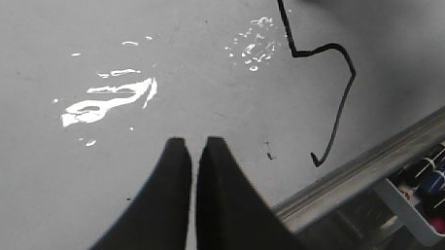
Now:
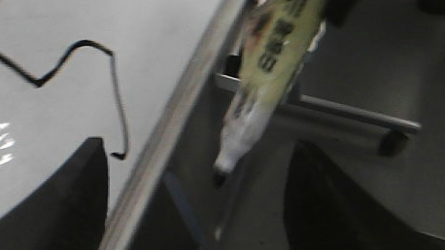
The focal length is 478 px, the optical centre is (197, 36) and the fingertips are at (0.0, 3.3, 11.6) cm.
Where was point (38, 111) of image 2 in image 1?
[284, 74]
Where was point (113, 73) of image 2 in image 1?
[346, 90]
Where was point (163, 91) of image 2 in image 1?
[372, 138]
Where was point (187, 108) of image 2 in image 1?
[384, 169]
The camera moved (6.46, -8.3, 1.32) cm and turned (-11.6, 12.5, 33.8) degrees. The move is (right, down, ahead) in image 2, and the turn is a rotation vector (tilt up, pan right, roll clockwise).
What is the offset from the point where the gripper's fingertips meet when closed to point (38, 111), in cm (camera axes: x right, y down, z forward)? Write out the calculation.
Same point in image 1: (284, 74)
Lens distortion: small
Without the rotation = (284, 74) rotated by (11.6, -12.5, -33.8) degrees = (163, -43)
Shift in y = -43 − 111 = -154 px
Pixels from centre = -43 − 36 = -79 px
Depth = (focal length × move down − pixels from centre × move ahead) / shift = (478 × (-8.3) − (-79) × 1.32) / (-154) = (-3967.4 − (-104.28)) / (-154) = -3863.12 / (-154) = 25.1 cm
Right of the camera = (x − centre x) × depth / focal length = (38 − 197) × 25.1 / 478 = -8.3 cm
Down from the camera = (y − centre y) × depth / focal length = (111 − 36) × 25.1 / 478 = 3.9 cm
Offset = (right, down, depth) − fingertips = (-8.3, 3.9, 25.1) − (0.0, 3.3, 11.6) = (-8.3, 0.6, 13.5) cm
Between the fingers? no
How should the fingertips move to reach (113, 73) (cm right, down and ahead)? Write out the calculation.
Same point in image 1: (346, 90)
Lens distortion: small
Without the rotation = (346, 90) rotated by (11.6, -12.5, -33.8) degrees = (221, -62)
Shift in y = -62 − 73 = -135 px
Pixels from centre = -62 − 36 = -98 px
Depth = (focal length × move down − pixels from centre × move ahead) / shift = (478 × (-8.3) − (-98) × 1.32) / (-135) = (-3967.4 − (-129.36)) / (-135) = -3838.04 / (-135) = 28.4 cm
Right of the camera = (x − centre x) × depth / focal length = (113 − 197) × 28.4 / 478 = -5.0 cm
Down from the camera = (y − centre y) × depth / focal length = (73 − 36) × 28.4 / 478 = 2.2 cm
Offset = (right, down, depth) − fingertips = (-5.0, 2.2, 28.4) − (0.0, 3.3, 11.6) = (-5.0, -1.1, 16.8) cm
Between the fingers? no
